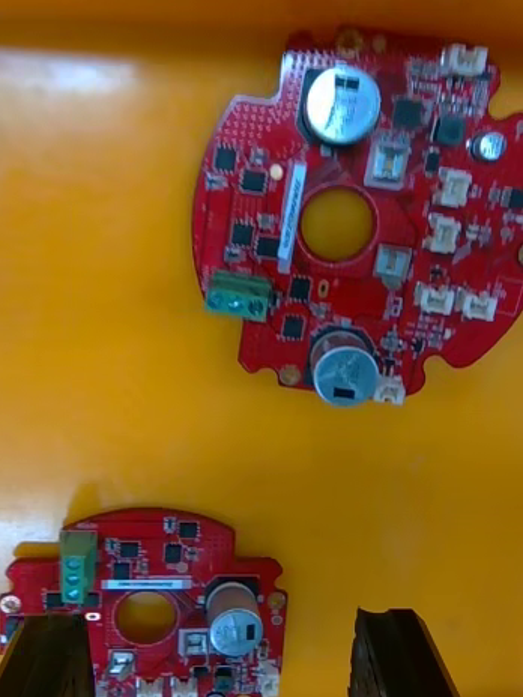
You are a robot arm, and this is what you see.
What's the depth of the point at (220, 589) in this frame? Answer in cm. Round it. 19 cm
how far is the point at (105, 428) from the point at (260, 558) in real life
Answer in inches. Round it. 3 in
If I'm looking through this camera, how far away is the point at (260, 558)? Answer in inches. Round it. 8 in
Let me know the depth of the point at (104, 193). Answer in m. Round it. 0.15 m
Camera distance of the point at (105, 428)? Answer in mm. 171 mm
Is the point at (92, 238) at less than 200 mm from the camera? yes
